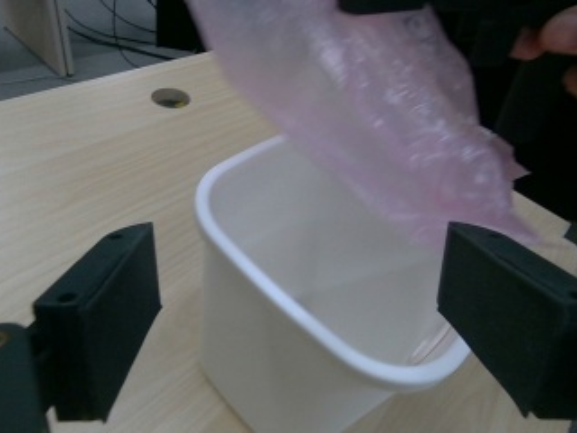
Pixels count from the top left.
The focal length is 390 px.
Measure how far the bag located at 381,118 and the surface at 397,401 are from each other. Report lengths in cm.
Just about 20.9 centimetres.
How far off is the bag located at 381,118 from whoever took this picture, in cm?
I'd estimate 19.0 centimetres.
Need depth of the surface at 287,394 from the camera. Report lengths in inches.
The depth is 7.9 inches.
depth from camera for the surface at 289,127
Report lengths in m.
Roughly 0.186 metres.
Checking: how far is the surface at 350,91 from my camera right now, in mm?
Depth: 184 millimetres.
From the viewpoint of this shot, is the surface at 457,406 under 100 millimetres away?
no
